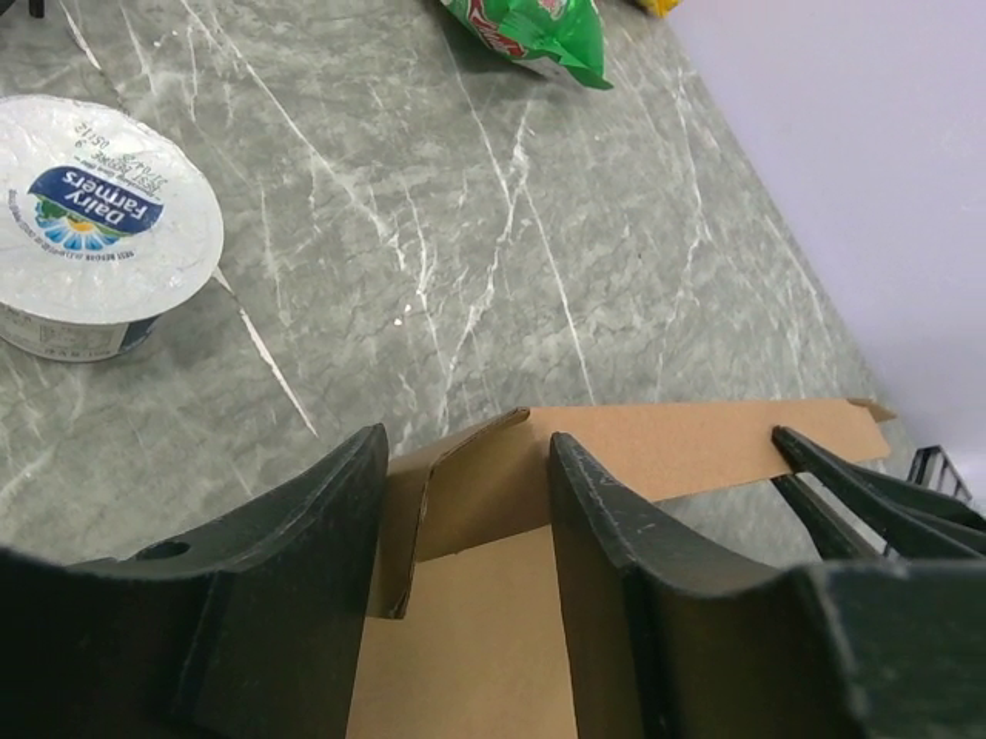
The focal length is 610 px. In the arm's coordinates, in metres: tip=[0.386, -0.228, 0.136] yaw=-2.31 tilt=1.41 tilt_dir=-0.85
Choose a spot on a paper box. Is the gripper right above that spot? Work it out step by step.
Paper box: at (470, 665)
Where the gripper would land: (454, 451)
Gap right in the picture ~ 0.084 m
Gap up in the picture ~ -0.044 m
Picture right, in the arm's axes = (cos(yaw), sin(yaw)) = (cos(-2.31), sin(-2.31)) = (-0.674, -0.739)
Picture up, in the arm's axes = (-sin(yaw), cos(yaw)) = (0.739, -0.674)
Move = gap right * picture right + gap up * picture up = 0.084 * (-0.674, -0.739) + (-0.044) * (0.739, -0.674) = (-0.089, -0.032) m
Target = tip + move = (0.386, -0.228) + (-0.089, -0.032) = (0.297, -0.260) m
Distance to move = sqrt((-0.089)**2 + (-0.032)**2) = 0.095 m
Lined up (within 0.02 m)? 0.095 >= 0.02, so no
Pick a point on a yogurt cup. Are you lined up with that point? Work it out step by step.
Yogurt cup: at (111, 222)
Where the gripper would land: (454, 451)
Gap right in the picture ~ -0.091 m
Gap up in the picture ~ 0.064 m
Picture right, in the arm's axes = (cos(yaw), sin(yaw)) = (cos(-2.31), sin(-2.31)) = (-0.674, -0.739)
Picture up, in the arm's axes = (-sin(yaw), cos(yaw)) = (0.739, -0.674)
Move = gap right * picture right + gap up * picture up = -0.091 * (-0.674, -0.739) + 0.064 * (0.739, -0.674) = (0.109, 0.024) m
Target = tip + move = (0.386, -0.228) + (0.109, 0.024) = (0.495, -0.204) m
Distance to move = sqrt(0.109**2 + 0.024**2) = 0.112 m
Lined up (within 0.02 m)? 0.112 >= 0.02, so no
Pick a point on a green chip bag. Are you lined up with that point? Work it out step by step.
Green chip bag: at (549, 37)
Where the gripper would land: (454, 451)
Gap right in the picture ~ 0.087 m
Gap up in the picture ~ 0.319 m
Picture right, in the arm's axes = (cos(yaw), sin(yaw)) = (cos(-2.31), sin(-2.31)) = (-0.674, -0.739)
Picture up, in the arm's axes = (-sin(yaw), cos(yaw)) = (0.739, -0.674)
Move = gap right * picture right + gap up * picture up = 0.087 * (-0.674, -0.739) + 0.319 * (0.739, -0.674) = (0.177, -0.279) m
Target = tip + move = (0.386, -0.228) + (0.177, -0.279) = (0.563, -0.507) m
Distance to move = sqrt(0.177**2 + (-0.279)**2) = 0.330 m
Lined up (within 0.02 m)? 0.330 >= 0.02, so no
